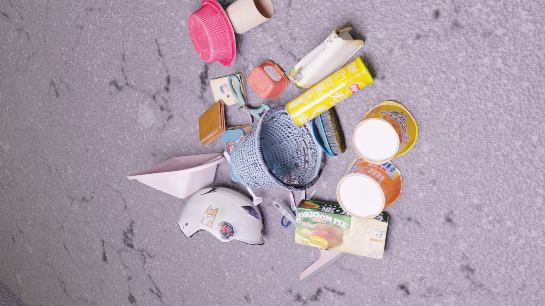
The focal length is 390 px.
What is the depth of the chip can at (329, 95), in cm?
94.6
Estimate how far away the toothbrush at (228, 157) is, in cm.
117.7
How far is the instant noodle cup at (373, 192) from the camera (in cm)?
97.8
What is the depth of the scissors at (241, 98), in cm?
110.1
